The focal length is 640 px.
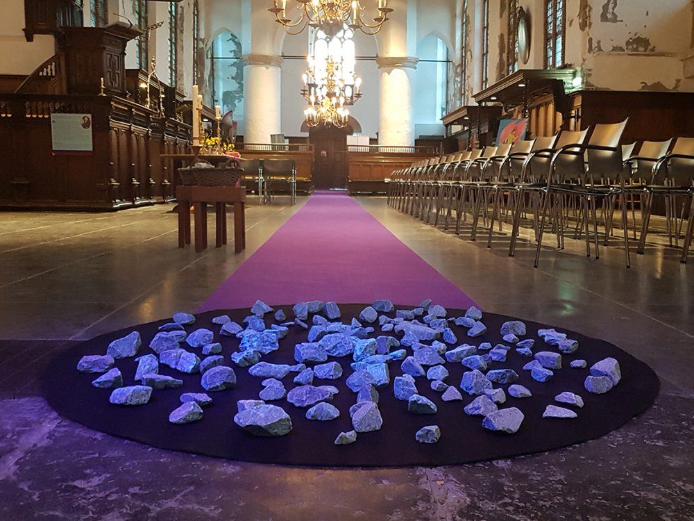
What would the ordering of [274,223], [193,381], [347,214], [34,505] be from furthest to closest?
[347,214] → [274,223] → [193,381] → [34,505]

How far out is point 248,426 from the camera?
1.19 m

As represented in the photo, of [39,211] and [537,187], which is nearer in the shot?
[537,187]

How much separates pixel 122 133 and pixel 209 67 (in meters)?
15.1

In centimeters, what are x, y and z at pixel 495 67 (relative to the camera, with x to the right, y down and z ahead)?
(379, -494, 1638)

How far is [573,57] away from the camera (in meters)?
11.1

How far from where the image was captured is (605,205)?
5.68 m

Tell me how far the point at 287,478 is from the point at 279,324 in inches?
43.8

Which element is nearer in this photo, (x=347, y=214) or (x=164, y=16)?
(x=347, y=214)

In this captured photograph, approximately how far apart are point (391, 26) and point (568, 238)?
1751cm

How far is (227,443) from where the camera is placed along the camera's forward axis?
45.6 inches

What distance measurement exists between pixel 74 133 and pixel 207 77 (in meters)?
14.8

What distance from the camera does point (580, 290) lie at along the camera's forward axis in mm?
2936

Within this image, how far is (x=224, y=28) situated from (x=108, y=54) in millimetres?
13338

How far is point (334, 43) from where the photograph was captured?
25406mm

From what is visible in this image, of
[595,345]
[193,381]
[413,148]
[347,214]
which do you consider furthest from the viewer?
[413,148]

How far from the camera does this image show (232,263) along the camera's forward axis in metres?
3.76

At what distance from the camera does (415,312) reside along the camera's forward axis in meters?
2.26

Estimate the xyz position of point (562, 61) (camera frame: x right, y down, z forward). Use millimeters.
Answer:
(3962, -3655, 11782)

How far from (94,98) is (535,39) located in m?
8.78

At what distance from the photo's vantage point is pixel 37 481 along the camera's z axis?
1.01 meters

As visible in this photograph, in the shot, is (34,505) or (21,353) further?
(21,353)

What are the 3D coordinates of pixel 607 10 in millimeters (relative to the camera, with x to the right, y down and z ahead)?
(4257, -4087, 10470)
